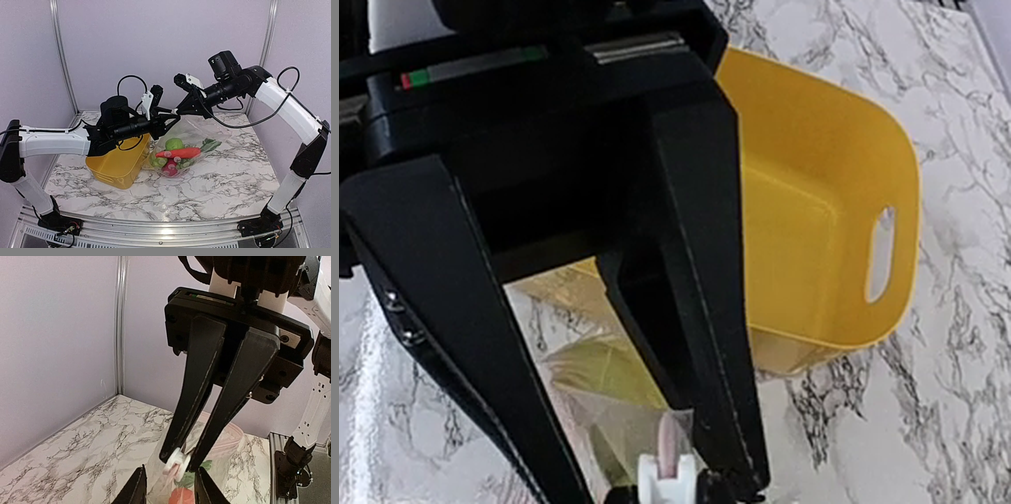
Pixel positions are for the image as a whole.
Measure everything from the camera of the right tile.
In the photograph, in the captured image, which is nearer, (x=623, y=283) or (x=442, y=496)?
(x=623, y=283)

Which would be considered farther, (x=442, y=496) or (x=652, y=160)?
(x=442, y=496)

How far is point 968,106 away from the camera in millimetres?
635

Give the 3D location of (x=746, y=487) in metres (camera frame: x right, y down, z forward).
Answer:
(0.015, 0.048, 0.117)

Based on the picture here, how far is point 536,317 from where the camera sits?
44.8 centimetres

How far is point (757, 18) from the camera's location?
2.078ft

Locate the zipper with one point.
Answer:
(665,480)

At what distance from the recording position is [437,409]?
406mm

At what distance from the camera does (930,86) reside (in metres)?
0.637

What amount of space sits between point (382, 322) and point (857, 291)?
14.20 inches

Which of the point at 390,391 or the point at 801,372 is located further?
the point at 801,372

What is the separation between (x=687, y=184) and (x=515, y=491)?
0.347 metres

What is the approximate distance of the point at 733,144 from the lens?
0.121 meters

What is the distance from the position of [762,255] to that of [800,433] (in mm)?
148

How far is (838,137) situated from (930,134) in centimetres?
18.4

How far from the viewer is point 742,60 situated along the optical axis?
1.473ft

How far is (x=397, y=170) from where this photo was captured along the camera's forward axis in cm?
9.5

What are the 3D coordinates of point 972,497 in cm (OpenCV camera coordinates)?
(24.8, 20.8, 44.1)
